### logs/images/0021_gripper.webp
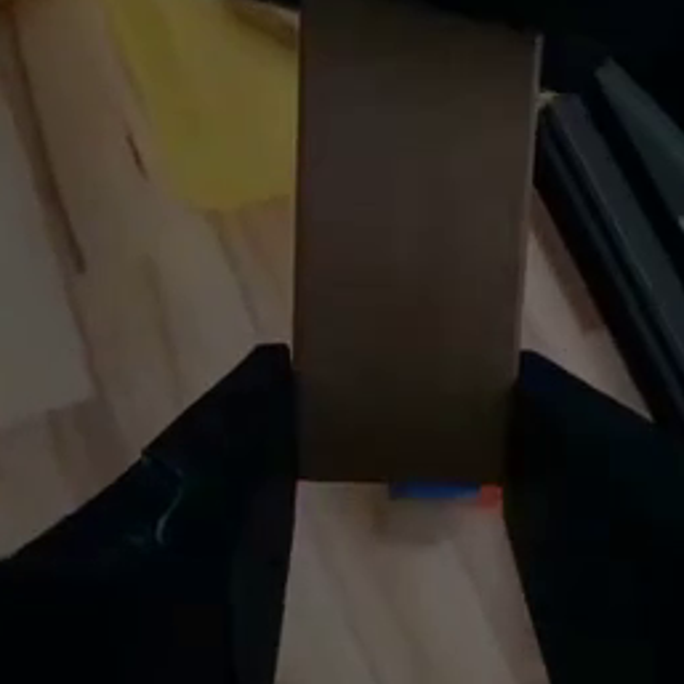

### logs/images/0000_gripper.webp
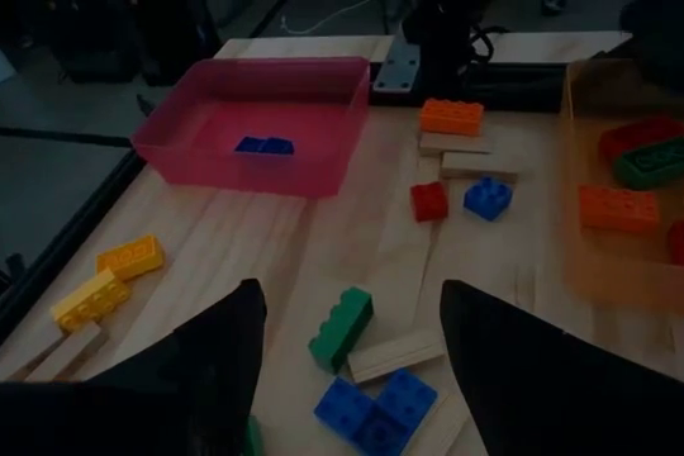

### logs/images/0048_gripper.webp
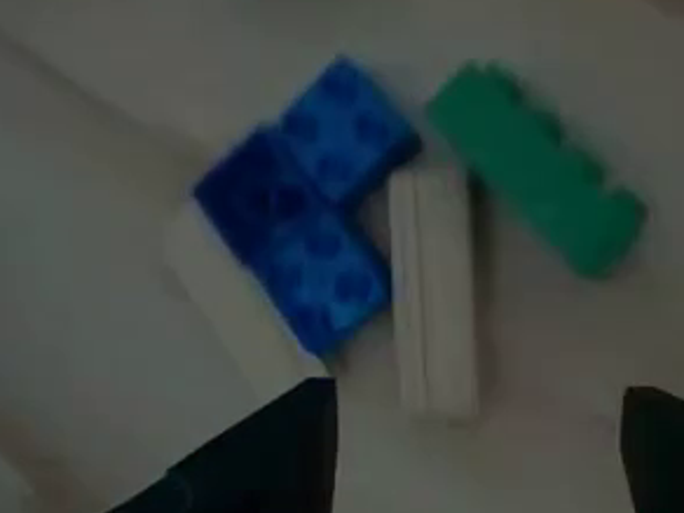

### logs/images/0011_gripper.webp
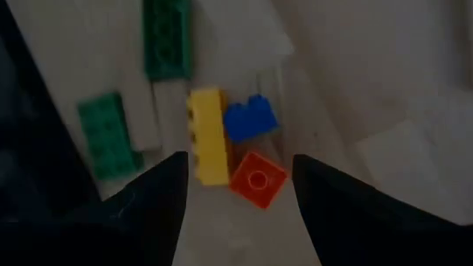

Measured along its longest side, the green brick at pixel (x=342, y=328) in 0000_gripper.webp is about 7 centimetres.
